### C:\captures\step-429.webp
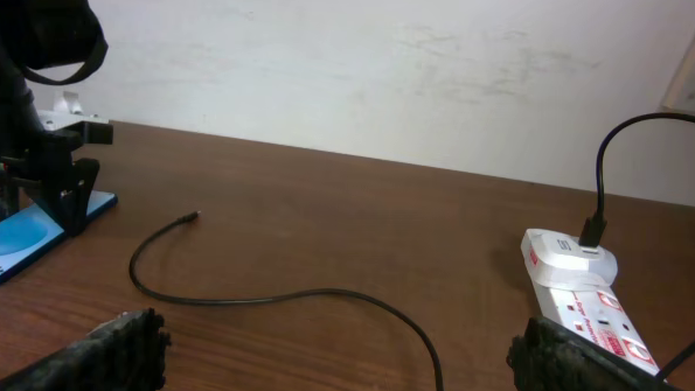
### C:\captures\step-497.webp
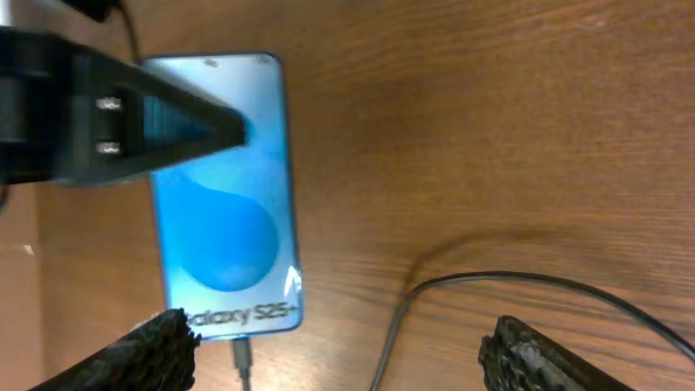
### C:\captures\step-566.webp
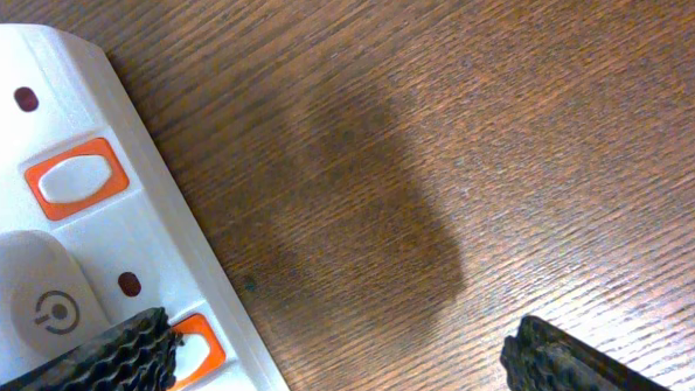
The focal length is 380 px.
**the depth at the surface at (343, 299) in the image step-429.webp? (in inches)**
~13.6 inches

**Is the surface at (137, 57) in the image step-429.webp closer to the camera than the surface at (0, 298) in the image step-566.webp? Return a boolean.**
false

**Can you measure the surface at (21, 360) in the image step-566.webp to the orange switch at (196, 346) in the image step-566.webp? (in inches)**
~1.5 inches

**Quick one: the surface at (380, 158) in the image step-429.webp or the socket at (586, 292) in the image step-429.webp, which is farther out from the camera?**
the surface at (380, 158) in the image step-429.webp

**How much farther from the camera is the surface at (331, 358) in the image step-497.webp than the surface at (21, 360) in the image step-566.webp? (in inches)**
9.3 inches

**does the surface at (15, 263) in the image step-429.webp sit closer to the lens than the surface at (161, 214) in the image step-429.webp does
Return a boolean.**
true

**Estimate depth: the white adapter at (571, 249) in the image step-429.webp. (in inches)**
~13.4 inches

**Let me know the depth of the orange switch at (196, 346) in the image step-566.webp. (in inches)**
~3.9 inches

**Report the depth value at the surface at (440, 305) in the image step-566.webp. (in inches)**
~4.6 inches

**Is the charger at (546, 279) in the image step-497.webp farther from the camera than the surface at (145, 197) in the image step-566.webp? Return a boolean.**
true

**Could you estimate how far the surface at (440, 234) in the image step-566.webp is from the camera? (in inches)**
~4.5 inches

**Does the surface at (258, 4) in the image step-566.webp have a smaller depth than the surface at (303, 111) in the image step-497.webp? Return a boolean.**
true

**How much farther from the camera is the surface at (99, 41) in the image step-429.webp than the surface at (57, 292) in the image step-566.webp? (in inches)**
11.1 inches

